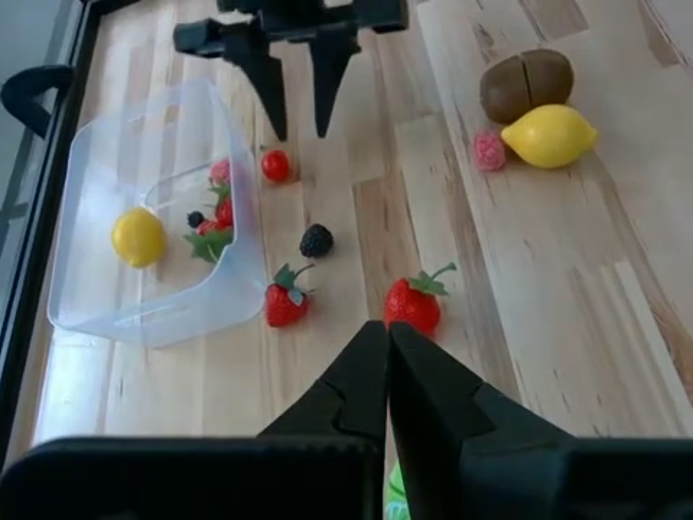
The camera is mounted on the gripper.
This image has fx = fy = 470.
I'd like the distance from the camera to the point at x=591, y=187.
0.318 meters
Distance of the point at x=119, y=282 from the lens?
0.412 meters
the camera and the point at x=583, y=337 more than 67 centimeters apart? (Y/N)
N
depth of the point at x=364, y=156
0.390 meters
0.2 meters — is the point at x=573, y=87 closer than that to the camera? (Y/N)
N
